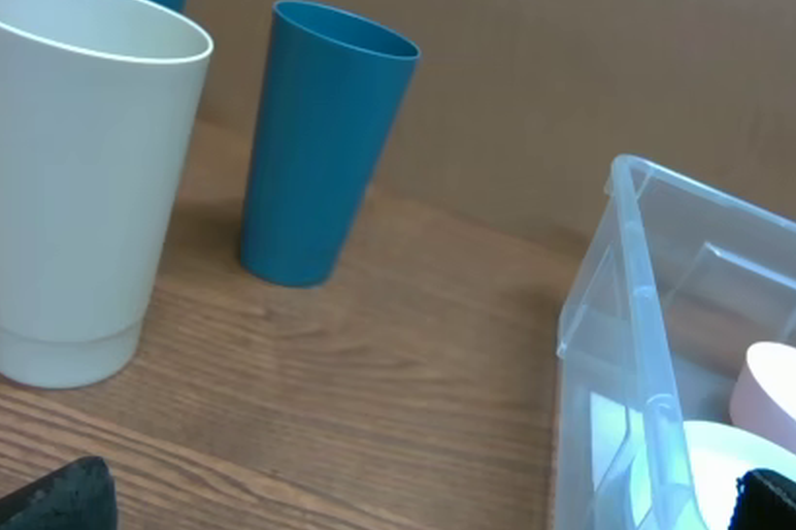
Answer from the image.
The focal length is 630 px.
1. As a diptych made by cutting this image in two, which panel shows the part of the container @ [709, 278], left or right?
Right.
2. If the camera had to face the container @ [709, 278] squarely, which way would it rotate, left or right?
Right.
